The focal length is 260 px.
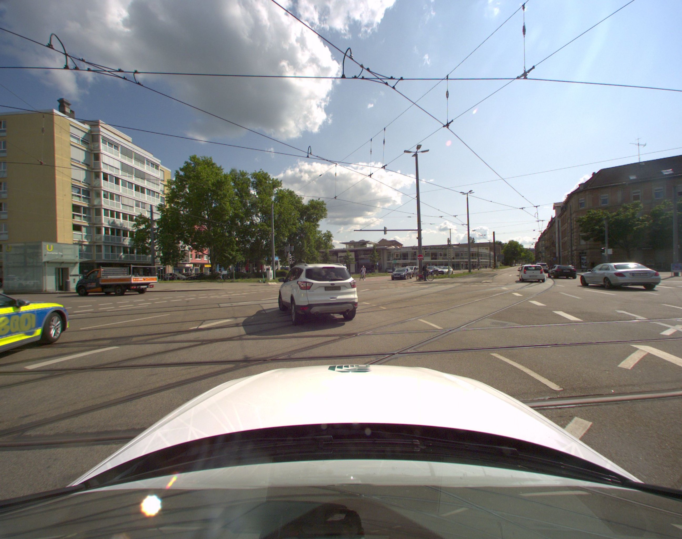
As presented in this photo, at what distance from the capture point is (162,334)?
6364 millimetres

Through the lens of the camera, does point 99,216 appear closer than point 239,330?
No

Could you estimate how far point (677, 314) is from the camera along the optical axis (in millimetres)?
7007

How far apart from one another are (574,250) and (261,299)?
62946 mm

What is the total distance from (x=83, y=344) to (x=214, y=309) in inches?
182

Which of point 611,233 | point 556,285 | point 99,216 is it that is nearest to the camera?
point 556,285

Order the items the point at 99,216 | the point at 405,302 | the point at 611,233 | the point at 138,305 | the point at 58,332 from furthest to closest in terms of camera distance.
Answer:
the point at 611,233 → the point at 99,216 → the point at 138,305 → the point at 405,302 → the point at 58,332

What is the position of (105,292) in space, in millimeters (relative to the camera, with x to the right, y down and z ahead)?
(-17261, 1760, 18292)

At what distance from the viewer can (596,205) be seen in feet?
158

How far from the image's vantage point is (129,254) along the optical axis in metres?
42.2

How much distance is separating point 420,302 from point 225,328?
24.2 ft

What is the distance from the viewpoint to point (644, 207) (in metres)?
44.9

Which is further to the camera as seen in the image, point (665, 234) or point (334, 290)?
point (665, 234)

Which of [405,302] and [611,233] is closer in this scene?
[405,302]

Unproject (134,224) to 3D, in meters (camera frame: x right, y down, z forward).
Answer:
(-35.98, -7.31, 43.44)

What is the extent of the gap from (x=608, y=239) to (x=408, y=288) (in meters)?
47.4

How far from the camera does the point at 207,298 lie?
1431cm

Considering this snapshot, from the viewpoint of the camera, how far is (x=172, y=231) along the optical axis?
128 feet

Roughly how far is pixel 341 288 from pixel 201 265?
222ft

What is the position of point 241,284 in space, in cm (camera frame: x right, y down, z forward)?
(-1208, 183, 2952)

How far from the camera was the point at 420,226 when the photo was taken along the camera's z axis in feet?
88.1

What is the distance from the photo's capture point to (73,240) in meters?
35.3

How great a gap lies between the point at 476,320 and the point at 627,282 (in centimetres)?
1238
